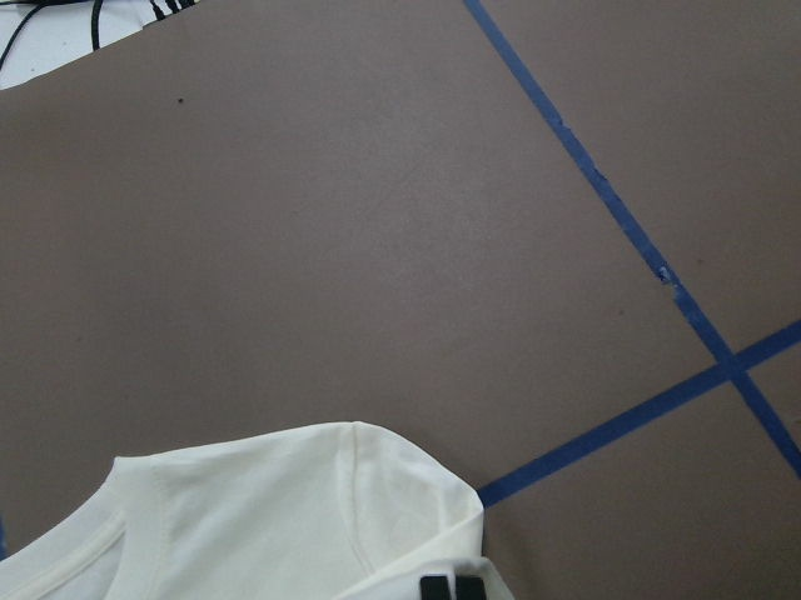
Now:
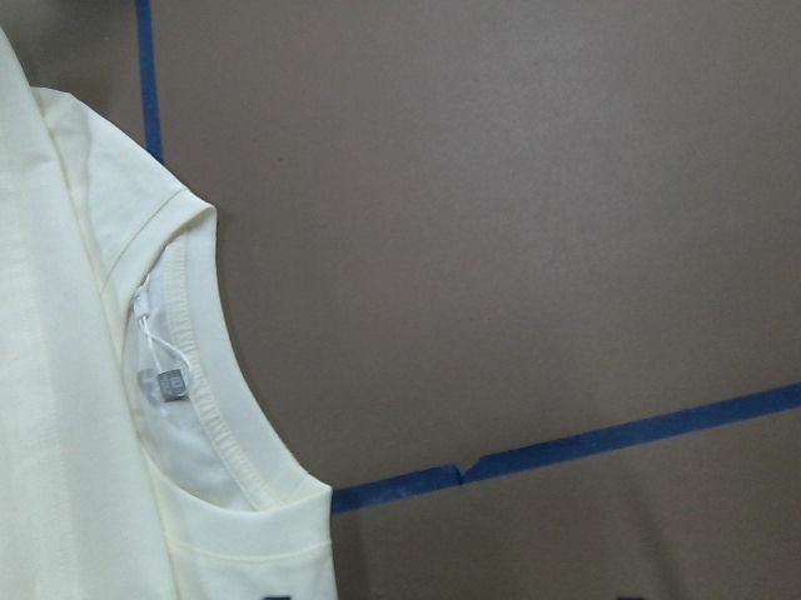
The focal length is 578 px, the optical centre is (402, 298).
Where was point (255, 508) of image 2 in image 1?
out of view
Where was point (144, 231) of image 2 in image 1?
out of view
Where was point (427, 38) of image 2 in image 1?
[199, 202]
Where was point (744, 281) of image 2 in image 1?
[484, 376]
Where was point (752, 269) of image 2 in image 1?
[490, 364]
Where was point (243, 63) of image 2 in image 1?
[33, 251]
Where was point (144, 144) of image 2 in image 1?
out of view
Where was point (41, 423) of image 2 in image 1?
out of view
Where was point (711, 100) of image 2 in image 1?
[439, 223]
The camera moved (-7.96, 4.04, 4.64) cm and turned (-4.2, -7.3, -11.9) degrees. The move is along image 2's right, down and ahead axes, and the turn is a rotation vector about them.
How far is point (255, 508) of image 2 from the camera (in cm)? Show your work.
Same point in image 1: out of view, so can't triangulate
Depth ≈ 26.7 cm
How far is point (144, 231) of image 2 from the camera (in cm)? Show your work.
Same point in image 1: out of view, so can't triangulate
Depth ≈ 32.3 cm
